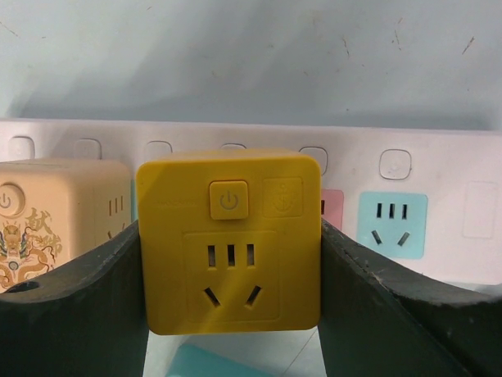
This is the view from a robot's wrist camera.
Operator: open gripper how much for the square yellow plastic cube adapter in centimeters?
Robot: Roughly 6cm.
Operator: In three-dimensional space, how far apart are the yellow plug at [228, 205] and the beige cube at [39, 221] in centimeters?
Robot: Roughly 8cm.
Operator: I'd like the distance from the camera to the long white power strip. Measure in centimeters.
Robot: Roughly 18cm.
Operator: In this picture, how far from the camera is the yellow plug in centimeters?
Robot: Roughly 11cm.
